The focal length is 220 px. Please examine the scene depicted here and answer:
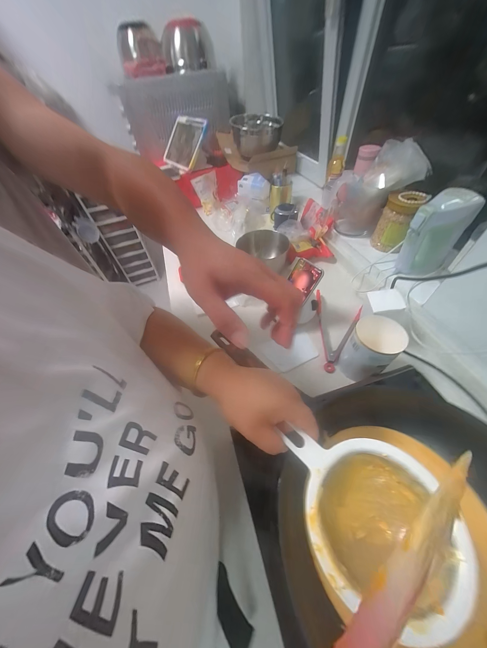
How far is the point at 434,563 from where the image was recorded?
0.188 meters

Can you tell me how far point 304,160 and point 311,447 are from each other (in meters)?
1.288

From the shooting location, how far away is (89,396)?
17.6cm

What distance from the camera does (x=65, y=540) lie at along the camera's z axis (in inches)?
5.24

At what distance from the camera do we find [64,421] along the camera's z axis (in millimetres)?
161

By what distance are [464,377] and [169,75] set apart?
1.727 m

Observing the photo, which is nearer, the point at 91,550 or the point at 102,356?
the point at 91,550

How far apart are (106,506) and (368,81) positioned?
1.787 m

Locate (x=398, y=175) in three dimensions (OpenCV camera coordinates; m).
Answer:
(0.421, -0.404, 0.585)

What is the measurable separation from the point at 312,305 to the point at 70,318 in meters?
0.486

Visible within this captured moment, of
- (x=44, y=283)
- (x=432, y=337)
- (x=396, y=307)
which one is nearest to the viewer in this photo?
(x=44, y=283)

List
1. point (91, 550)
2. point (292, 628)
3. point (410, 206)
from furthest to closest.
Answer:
point (410, 206), point (292, 628), point (91, 550)

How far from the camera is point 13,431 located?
0.463ft

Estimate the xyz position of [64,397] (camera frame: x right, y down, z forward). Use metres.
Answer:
(-0.137, 0.057, 0.165)

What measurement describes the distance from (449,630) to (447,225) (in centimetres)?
65.0

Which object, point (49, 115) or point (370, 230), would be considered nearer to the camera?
point (49, 115)

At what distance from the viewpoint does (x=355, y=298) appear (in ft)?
2.063

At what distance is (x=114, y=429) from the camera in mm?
180

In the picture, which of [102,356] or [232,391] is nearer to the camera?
[102,356]

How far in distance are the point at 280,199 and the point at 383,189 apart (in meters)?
0.450

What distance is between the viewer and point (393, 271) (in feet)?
1.977

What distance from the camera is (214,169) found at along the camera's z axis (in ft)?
3.325

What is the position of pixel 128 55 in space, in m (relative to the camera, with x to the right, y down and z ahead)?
(-0.615, -1.439, 1.152)
